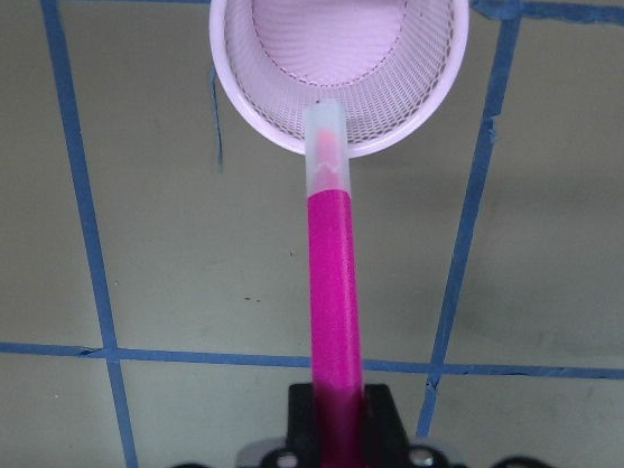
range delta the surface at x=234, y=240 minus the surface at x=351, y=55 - 3in
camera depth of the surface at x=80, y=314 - 14in
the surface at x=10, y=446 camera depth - 17in
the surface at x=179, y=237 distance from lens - 13in
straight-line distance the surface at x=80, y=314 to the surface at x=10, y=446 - 7in
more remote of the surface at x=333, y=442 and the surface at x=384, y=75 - the surface at x=384, y=75
